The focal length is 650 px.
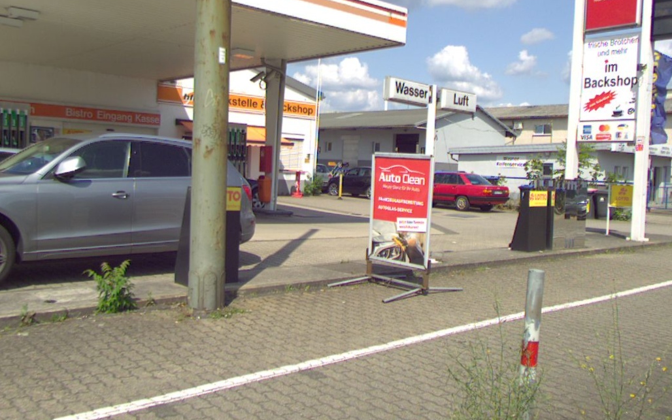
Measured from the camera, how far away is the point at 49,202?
6687mm

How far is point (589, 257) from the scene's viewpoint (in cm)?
1115

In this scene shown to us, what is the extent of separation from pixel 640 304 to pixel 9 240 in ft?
22.0

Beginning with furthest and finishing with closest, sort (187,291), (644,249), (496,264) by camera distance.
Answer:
(644,249) > (496,264) > (187,291)

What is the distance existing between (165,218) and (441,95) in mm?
4179

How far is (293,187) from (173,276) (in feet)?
71.3

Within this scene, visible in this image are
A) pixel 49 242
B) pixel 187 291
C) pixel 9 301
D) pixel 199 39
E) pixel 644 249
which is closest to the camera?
pixel 9 301

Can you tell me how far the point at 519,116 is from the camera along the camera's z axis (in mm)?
67246

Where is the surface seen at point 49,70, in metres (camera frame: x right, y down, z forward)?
(-9.53, -4.47, 20.96)

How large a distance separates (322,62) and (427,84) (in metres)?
20.5

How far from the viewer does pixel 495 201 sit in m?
24.5

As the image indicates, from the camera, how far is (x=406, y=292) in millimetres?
6952

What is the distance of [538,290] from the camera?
308 inches

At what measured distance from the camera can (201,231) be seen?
577 cm

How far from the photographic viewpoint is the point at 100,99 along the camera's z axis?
72.9ft

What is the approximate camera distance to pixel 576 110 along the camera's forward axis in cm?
1506

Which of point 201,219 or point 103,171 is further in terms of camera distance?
point 103,171

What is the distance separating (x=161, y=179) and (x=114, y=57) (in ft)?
42.5

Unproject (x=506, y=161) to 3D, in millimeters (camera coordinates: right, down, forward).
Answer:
(9337, -2559, 36043)

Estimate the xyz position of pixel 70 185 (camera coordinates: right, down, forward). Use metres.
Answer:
(-2.87, -0.25, 6.86)

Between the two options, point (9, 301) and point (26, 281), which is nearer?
point (9, 301)

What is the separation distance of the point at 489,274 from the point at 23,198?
578 cm
